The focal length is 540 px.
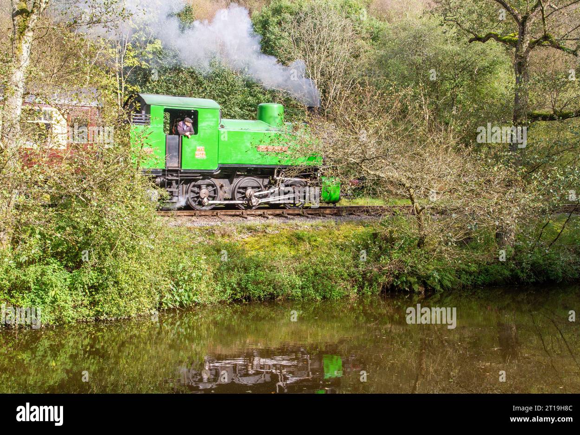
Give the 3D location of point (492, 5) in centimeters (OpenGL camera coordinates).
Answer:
(583, 611, -1551)

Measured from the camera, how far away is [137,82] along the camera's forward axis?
2467 cm

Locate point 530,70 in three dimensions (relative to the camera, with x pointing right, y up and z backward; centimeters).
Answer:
(962, 590, -2155)

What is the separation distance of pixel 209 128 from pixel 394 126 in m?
7.13

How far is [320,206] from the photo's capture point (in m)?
16.6

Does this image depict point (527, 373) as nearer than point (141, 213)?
Yes

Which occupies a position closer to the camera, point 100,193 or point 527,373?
point 527,373

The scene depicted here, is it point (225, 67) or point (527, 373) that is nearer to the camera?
point (527, 373)

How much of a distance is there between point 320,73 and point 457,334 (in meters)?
15.6

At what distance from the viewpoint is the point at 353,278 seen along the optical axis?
12.9 m

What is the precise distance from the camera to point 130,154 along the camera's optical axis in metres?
10.5

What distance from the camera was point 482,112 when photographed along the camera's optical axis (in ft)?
50.8

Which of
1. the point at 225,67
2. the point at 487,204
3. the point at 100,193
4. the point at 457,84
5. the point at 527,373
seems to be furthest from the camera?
the point at 225,67

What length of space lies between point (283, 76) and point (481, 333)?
54.2 ft

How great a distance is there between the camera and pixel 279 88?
23536 mm

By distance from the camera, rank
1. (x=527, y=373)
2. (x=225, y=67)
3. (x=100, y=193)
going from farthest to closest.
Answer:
1. (x=225, y=67)
2. (x=100, y=193)
3. (x=527, y=373)

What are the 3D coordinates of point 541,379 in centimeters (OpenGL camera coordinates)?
(377, -243, -807)

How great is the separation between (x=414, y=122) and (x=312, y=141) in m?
3.33

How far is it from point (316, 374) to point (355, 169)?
587 cm

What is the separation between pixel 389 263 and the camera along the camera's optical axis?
12911 mm

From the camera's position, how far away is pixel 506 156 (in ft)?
45.8

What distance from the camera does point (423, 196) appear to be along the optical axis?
12.7 meters
